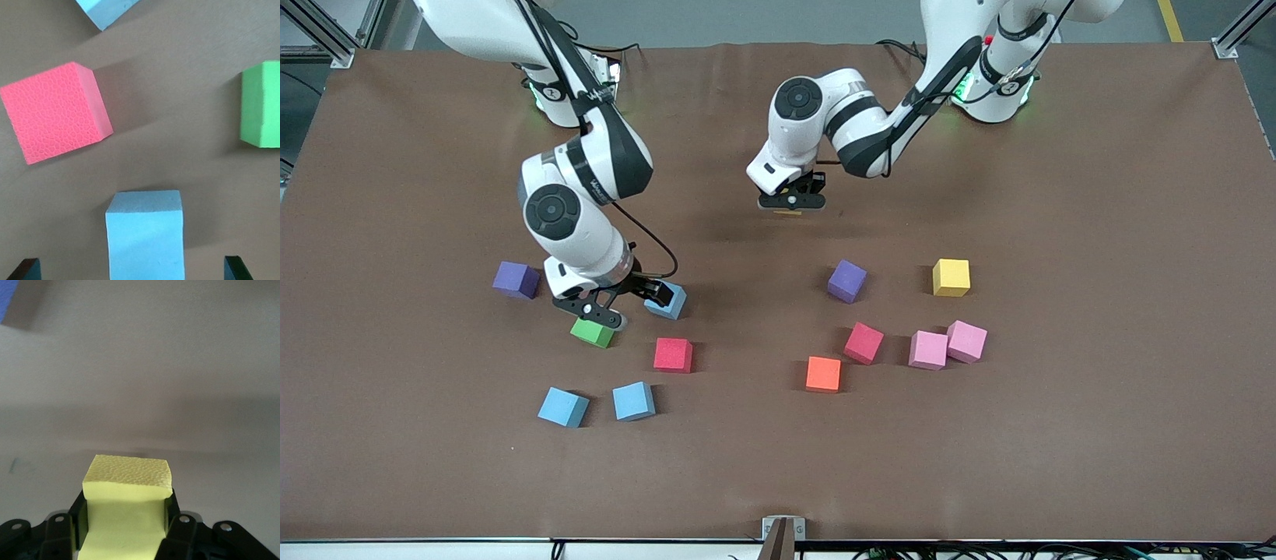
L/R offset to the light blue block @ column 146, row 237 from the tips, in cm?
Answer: 0.6 to the right
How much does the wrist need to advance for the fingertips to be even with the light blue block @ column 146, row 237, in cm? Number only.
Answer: 7.3
